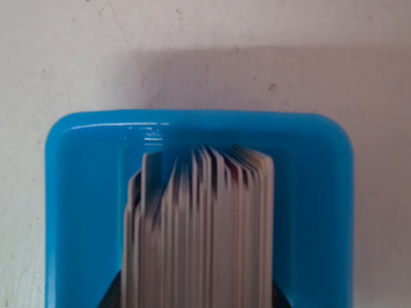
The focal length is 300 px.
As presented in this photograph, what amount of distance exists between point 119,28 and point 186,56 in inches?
1.36

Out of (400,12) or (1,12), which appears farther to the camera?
(1,12)

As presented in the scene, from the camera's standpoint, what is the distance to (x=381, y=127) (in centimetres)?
12.0

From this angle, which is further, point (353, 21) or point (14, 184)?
point (14, 184)

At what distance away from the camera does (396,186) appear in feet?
0.40

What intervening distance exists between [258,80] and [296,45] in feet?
0.07

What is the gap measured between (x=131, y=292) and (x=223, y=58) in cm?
9.0

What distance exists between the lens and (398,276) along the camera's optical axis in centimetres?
12.4

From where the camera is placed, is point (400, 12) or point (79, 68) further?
point (79, 68)

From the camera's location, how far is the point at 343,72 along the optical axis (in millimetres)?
120

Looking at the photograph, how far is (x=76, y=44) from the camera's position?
0.14 metres

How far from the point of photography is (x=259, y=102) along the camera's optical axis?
0.12 m

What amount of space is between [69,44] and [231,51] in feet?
0.25

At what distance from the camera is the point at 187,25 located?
12.7 centimetres

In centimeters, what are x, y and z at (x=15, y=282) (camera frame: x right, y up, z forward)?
(-9.4, -5.9, 15.0)

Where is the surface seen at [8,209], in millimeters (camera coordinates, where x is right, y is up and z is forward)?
(-98, -25, 148)

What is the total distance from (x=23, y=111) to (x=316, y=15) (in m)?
0.14

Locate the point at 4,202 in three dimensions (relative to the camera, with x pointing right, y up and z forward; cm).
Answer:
(-10.1, -2.2, 14.8)

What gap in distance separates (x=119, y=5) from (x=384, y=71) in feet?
0.38

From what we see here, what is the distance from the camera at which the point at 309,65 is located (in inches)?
4.78

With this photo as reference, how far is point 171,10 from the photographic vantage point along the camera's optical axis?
0.13 metres
